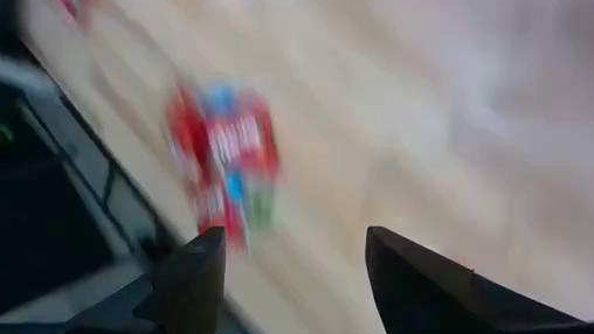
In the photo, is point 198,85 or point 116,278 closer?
point 198,85

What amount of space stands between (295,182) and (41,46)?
0.485 metres

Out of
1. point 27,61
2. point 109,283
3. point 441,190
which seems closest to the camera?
point 441,190

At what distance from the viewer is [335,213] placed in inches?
12.59

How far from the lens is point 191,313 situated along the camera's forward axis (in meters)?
0.068

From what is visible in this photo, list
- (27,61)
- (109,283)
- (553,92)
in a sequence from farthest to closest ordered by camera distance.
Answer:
(109,283) > (27,61) > (553,92)

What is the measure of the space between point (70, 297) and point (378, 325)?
7.681 feet

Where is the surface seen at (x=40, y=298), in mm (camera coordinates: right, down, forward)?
(-1457, 746, 2015)

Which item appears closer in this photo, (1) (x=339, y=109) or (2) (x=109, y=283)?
(1) (x=339, y=109)

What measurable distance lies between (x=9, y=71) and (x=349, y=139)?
0.519 metres

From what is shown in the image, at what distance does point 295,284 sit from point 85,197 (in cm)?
248.6

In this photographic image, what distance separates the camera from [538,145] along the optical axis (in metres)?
0.227

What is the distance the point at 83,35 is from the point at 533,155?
19.97 inches

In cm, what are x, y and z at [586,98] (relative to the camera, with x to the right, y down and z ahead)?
(15.0, -3.5, 20.9)

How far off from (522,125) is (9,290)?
8.346ft

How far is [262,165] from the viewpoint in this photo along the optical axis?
1.125 feet

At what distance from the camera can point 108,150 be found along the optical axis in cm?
51.1

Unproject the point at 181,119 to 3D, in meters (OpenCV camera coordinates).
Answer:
(-0.120, -0.049, 0.391)

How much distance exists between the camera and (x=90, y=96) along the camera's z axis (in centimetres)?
50.3

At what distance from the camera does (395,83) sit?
10.40 inches

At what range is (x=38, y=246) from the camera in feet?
7.039

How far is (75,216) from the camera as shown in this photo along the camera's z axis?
2345 mm
